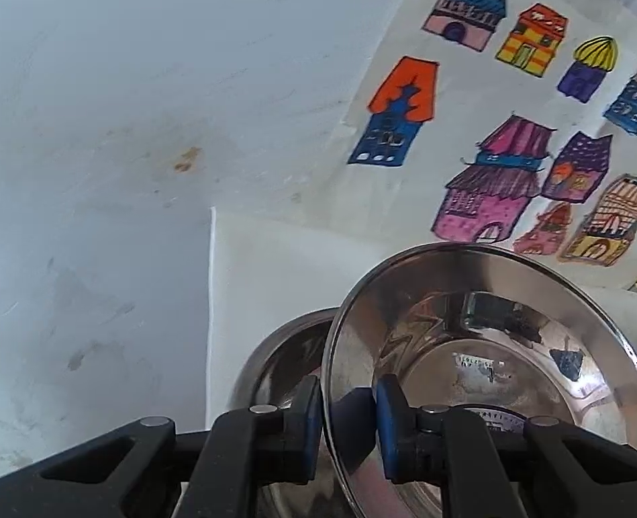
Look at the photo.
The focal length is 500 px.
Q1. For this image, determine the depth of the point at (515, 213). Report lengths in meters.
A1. 0.377 meters

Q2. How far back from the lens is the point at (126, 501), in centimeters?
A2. 6.7 centimeters

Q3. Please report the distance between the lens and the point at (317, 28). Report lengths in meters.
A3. 0.264 meters

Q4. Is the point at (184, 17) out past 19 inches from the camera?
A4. no

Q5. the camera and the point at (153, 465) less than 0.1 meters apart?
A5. yes

